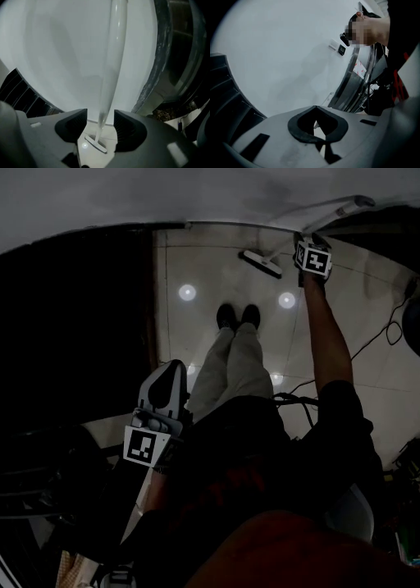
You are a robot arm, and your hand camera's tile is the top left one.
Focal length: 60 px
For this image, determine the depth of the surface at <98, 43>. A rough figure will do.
0.09 m
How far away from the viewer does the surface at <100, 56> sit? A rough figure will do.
0.11 m
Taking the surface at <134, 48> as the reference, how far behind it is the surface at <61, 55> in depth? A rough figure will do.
0.02 m
